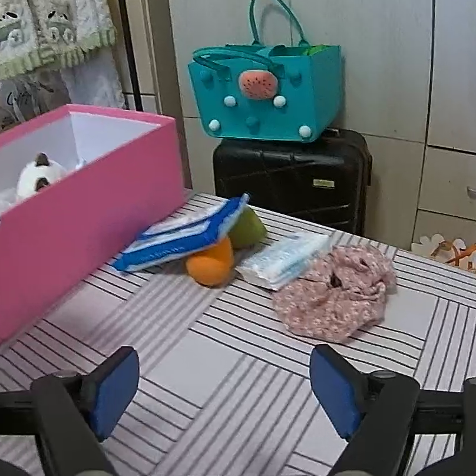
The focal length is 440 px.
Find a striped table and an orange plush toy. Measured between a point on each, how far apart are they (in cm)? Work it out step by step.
Striped table: at (433, 319), depth ≈ 34.8 cm
Orange plush toy: at (208, 263), depth ≈ 38.8 cm
Offset in the image plane ≈ 20.1 cm
Depth offset = 38.8 − 34.8 = 4.0 cm
Total distance = √(offset in the image plane² + depth offset²) = √(20.1² + 4.0²) = 20.5 cm
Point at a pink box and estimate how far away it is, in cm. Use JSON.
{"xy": [61, 224], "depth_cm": 38.3}
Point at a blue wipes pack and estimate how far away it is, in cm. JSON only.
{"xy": [189, 232], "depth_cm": 38.7}
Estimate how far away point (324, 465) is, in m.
0.25
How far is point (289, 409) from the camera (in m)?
0.29
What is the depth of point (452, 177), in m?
1.01
